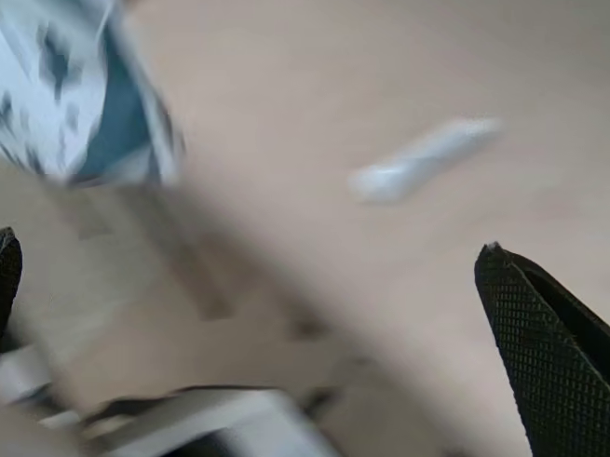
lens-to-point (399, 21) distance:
16.8 in
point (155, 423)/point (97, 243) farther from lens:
point (97, 243)
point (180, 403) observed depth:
34.1 in
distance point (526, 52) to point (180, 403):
26.6 in
